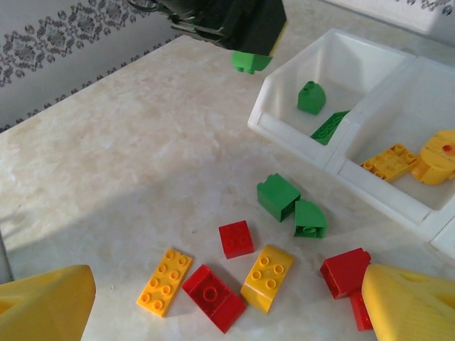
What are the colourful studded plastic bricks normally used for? Building toy structures
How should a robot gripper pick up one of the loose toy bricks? Grip it gently but firmly by two opposite sides.
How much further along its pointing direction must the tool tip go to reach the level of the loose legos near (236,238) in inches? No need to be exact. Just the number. 7
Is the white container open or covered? Open
